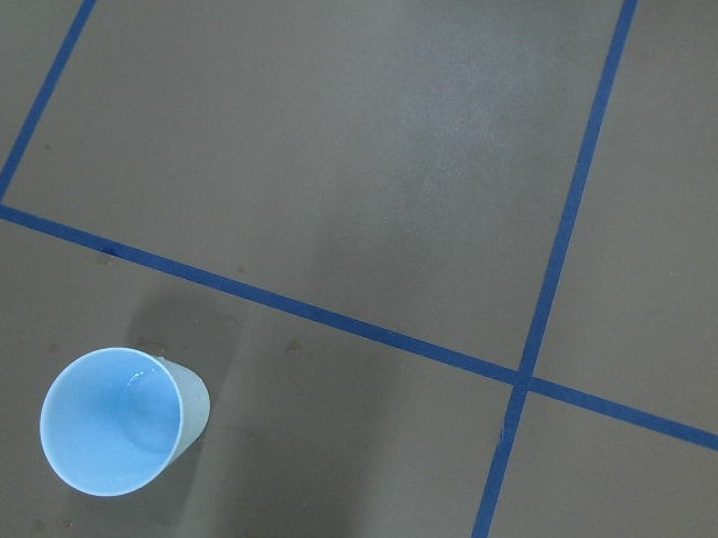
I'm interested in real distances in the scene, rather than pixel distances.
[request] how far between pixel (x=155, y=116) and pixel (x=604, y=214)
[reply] roughly 0.331 meters
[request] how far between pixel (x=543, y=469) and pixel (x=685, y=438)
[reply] roughly 0.096 meters
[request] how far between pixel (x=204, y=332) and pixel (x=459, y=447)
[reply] roughly 0.189 meters
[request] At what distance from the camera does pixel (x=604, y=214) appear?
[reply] roughly 0.376 meters
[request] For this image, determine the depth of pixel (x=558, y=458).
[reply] roughly 0.351 meters
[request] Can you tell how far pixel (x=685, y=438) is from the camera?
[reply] roughly 0.350 meters
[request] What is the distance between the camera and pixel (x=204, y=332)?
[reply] roughly 0.372 meters
